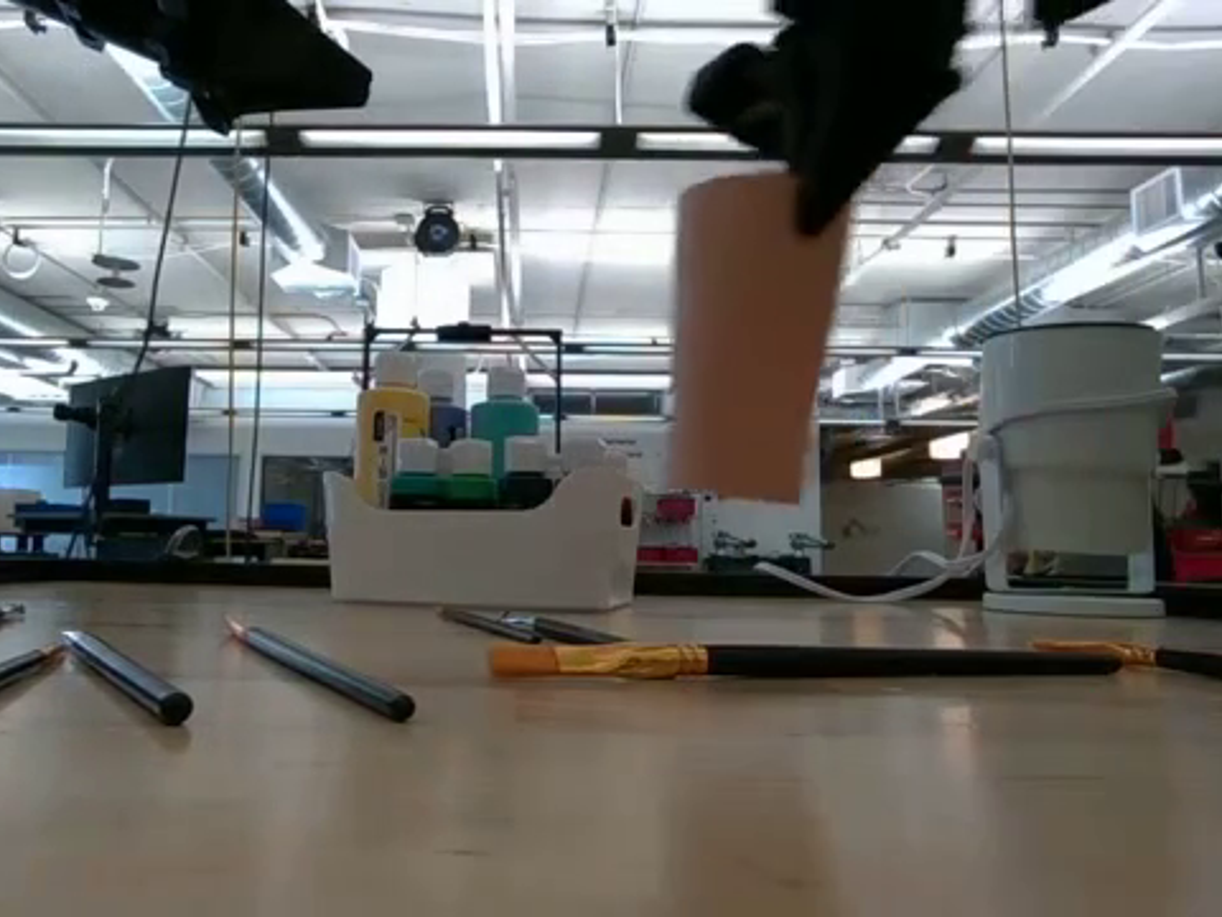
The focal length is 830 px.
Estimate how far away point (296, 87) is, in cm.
45.6
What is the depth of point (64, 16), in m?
0.413
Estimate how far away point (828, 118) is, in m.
0.320
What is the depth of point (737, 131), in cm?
42.0
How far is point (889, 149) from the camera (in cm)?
32.8
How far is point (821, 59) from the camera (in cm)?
32.1
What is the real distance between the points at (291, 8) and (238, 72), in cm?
4.1
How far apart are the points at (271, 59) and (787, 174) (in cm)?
25.7
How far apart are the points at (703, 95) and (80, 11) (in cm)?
30.2
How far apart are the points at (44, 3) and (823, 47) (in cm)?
36.7
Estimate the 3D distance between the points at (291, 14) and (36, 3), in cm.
12.4
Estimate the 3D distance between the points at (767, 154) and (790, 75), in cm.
9.4
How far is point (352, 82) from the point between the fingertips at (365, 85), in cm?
1.9
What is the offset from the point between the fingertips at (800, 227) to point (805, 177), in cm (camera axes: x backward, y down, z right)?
0.7, -1.8, 0.0
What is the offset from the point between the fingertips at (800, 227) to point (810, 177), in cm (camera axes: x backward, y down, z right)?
1.0, -1.7, 0.1
